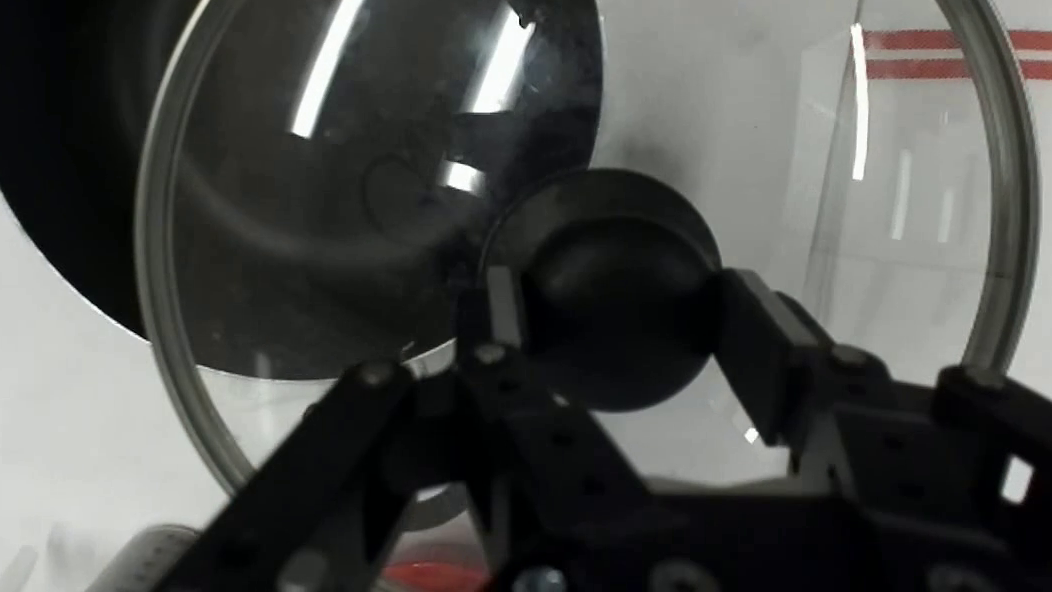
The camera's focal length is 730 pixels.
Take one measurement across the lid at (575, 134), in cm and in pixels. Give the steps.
Actual span ≈ 24.4 cm
Opposite edges: (138, 203), (1015, 65)
Apparent span = √((1015 − 138)² + (203 − 65)²) = 888 px
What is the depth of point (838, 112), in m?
0.38
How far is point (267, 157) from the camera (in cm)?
21.3
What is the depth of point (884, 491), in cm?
9.0
